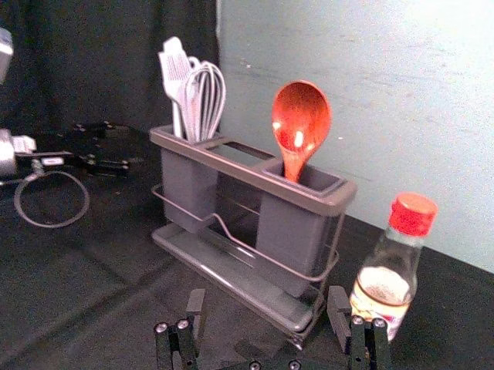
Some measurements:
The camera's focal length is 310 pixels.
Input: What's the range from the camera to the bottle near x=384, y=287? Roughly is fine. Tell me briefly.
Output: It's 25 cm away.
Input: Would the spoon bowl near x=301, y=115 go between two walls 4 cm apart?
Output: No
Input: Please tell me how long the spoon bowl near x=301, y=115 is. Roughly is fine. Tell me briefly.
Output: around 8 cm
